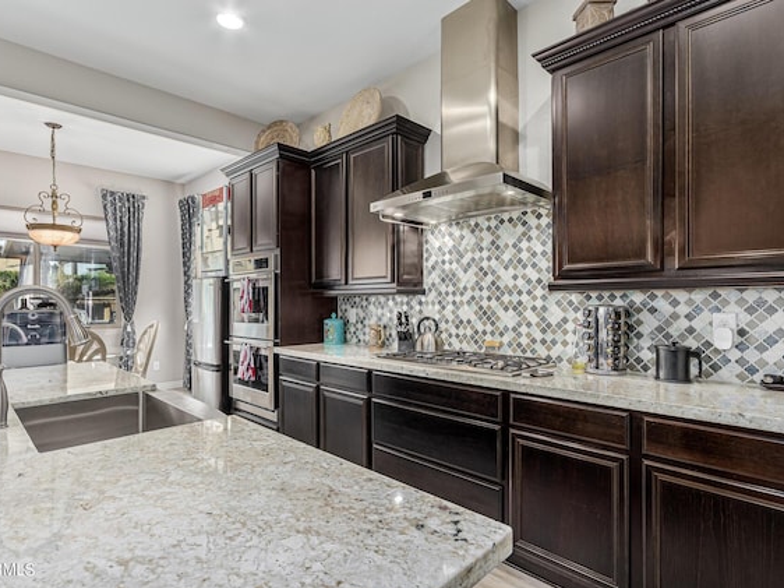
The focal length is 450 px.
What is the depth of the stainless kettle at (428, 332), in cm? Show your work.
Endpoints: (428, 316), (428, 353)
True size: about 25.5 cm
Size in pixels = 353 - 316 = 37 px
Distance from the camera = focal length * true size / size in pixels = 450 * 25.5 / 37 = 310.1 cm
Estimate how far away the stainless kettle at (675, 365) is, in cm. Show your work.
Endpoints: (654, 362), (702, 362)
True size: about 21.2 cm
Size in pixels = 702 - 654 = 48 px
Distance from the camera = focal length * true size / size in pixels = 450 * 21.2 / 48 = 198.8 cm
